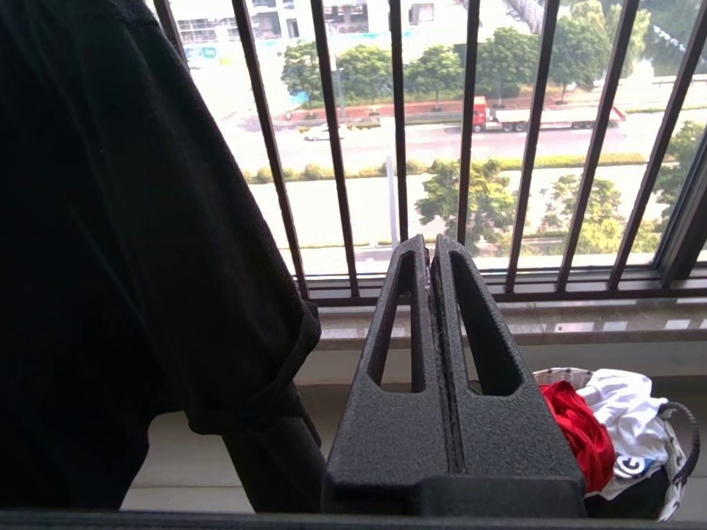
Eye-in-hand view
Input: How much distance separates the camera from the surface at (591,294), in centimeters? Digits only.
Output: 111.6
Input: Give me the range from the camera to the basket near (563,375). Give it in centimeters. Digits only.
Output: 94.6
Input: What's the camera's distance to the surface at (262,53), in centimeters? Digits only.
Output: 82.7
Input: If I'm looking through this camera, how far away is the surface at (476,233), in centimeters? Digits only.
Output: 107.8
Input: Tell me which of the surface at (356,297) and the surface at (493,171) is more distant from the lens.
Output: surface at (356,297)
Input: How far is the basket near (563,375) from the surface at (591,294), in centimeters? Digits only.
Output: 27.2
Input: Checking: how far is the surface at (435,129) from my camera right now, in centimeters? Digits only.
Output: 90.5
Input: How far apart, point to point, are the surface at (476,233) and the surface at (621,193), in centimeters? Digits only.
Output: 31.7
